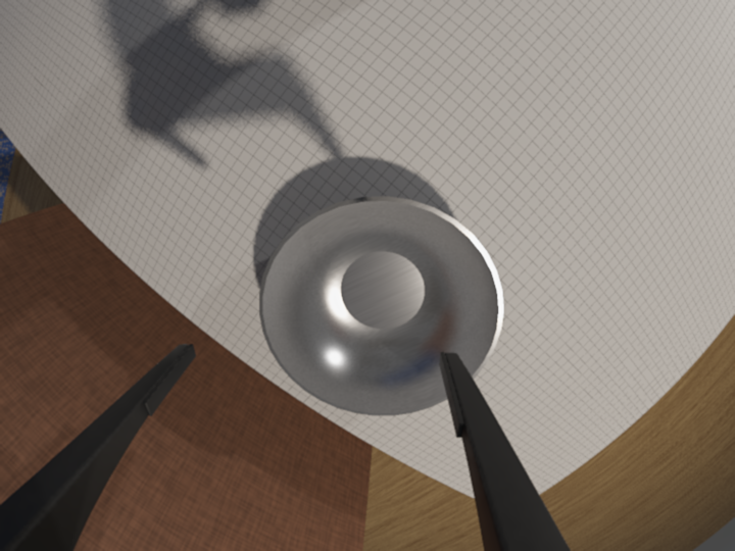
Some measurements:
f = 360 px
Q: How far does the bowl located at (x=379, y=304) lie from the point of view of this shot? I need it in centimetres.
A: Maybe 29.9 cm.
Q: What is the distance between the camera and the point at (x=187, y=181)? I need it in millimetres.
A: 276 mm from the camera.
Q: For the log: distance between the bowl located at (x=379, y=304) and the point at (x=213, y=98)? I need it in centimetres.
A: That's roughly 22.2 cm.
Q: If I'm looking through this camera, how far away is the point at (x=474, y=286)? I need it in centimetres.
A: Maybe 25.9 cm.
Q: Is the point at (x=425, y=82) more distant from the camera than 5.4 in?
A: Yep.
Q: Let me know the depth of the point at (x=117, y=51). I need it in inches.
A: Depth: 9.2 in.
